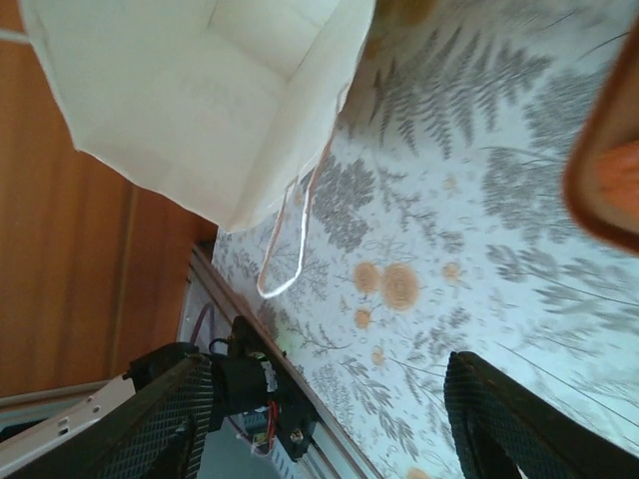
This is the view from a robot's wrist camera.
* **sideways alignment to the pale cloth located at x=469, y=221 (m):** 0.104 to the right
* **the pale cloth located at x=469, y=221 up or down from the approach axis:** down
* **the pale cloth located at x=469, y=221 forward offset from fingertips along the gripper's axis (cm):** 18.4
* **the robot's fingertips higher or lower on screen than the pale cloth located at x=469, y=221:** lower
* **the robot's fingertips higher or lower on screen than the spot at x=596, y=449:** higher
